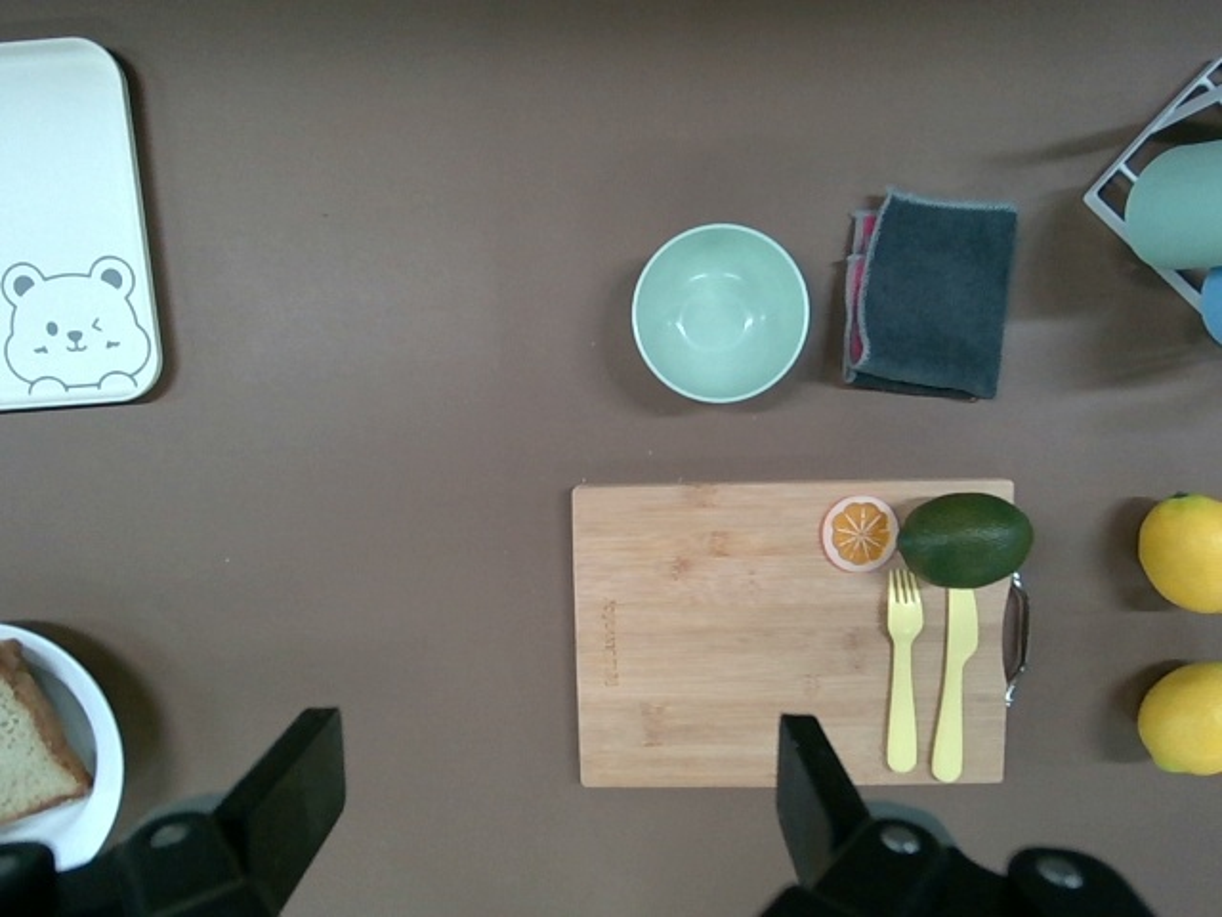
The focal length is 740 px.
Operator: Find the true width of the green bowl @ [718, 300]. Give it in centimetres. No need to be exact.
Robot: 12 cm
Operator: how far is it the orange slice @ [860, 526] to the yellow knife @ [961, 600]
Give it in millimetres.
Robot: 96 mm
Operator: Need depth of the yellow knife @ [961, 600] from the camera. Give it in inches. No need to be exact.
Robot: 22 in
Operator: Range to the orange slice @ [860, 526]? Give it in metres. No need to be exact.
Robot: 0.55 m
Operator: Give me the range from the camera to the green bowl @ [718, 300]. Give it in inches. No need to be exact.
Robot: 21 in
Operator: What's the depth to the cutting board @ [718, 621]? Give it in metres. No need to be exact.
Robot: 0.56 m
